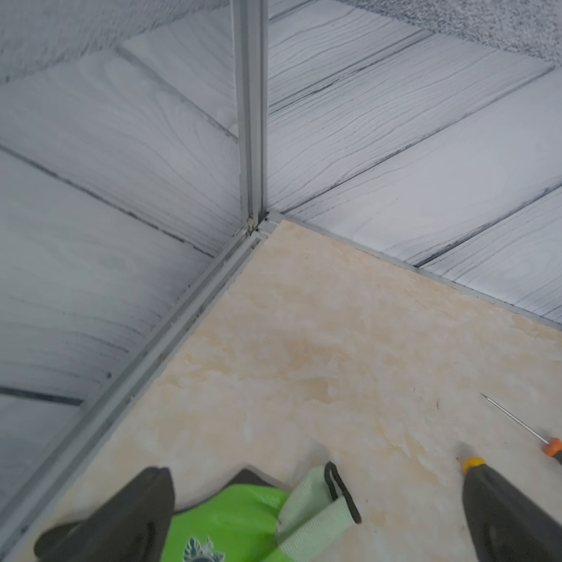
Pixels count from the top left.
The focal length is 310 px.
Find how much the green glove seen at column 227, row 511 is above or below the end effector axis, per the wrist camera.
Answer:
6.6 inches down
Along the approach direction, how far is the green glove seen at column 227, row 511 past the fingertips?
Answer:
~3.5 inches
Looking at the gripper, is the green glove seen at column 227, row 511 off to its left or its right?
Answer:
Left
